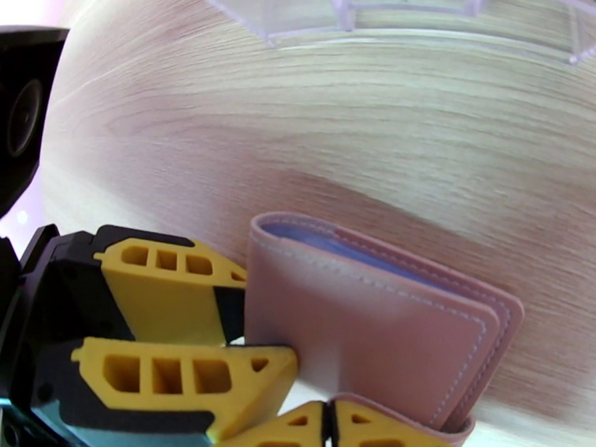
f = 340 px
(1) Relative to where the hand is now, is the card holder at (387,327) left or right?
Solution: right
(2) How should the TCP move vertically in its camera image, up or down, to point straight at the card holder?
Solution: up
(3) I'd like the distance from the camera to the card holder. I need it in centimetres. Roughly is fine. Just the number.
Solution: 8
